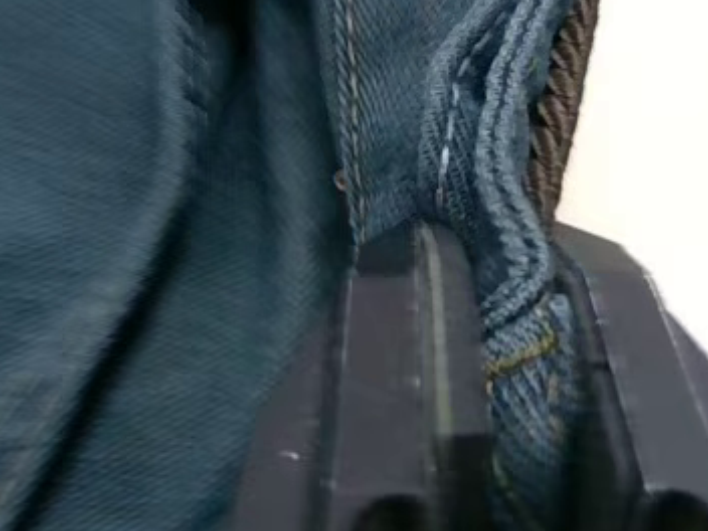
From this vantage point, how far off is the spot at pixel (455,294)? Roughly is fine. Don't use digits.

seventy-two millimetres

Between the spot at pixel (642,371) and the spot at pixel (534,190), what's the distance? Roughly is fine. Don't use digits.

twenty-nine millimetres

closer to camera: the spot at pixel (324,234) or the spot at pixel (534,190)?

the spot at pixel (534,190)

